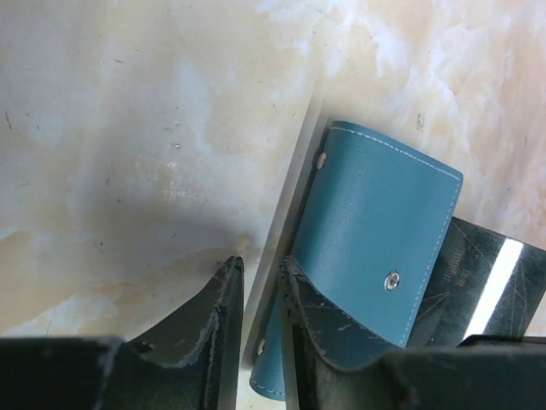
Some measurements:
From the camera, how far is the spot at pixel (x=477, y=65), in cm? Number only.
20.9
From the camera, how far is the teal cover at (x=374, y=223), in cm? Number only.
15.9
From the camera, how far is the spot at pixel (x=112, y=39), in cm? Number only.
11.1
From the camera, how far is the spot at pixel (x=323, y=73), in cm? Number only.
15.5
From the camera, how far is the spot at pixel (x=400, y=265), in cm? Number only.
17.2
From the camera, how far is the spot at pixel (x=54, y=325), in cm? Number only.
11.9
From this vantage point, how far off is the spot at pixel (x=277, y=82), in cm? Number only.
14.5
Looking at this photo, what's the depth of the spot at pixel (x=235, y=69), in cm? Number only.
13.4
